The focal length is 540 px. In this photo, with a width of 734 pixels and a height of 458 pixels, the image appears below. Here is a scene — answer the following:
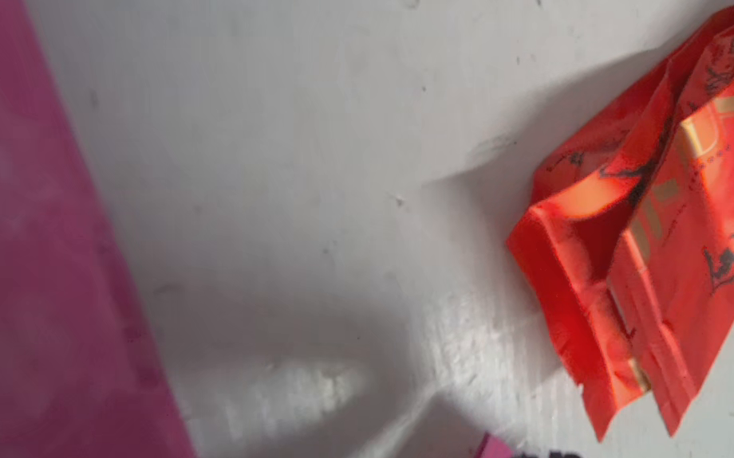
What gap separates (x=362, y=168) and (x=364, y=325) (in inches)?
1.09

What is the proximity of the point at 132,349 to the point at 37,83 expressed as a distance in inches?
1.46

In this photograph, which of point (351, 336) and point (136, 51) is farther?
point (351, 336)

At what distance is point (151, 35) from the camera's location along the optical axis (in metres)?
0.08

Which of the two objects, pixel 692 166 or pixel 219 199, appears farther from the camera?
pixel 692 166

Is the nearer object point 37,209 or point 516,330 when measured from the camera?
point 37,209

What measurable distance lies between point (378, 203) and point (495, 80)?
34 millimetres

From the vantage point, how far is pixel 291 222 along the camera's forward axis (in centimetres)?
9.5

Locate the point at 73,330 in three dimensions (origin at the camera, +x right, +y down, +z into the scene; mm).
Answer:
(-38, 12, 87)

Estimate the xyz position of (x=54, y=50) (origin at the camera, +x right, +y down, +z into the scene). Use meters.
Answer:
(-0.039, -0.022, 0.077)

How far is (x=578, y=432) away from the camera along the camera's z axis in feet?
0.45

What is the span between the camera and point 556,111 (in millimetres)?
113

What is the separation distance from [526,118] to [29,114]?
0.271 ft

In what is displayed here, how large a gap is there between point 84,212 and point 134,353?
21mm

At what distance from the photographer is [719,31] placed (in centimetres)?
12.3

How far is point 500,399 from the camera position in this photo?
0.12 m

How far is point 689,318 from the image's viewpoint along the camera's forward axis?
0.382 feet

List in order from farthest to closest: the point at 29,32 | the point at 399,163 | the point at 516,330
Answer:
the point at 516,330, the point at 399,163, the point at 29,32

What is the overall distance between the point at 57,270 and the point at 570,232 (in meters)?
0.09

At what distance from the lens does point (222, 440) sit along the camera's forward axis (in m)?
0.10

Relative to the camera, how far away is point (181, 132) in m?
0.09

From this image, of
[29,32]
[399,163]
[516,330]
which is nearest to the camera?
[29,32]

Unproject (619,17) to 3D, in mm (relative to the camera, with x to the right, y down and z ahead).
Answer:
(61, -48, 115)
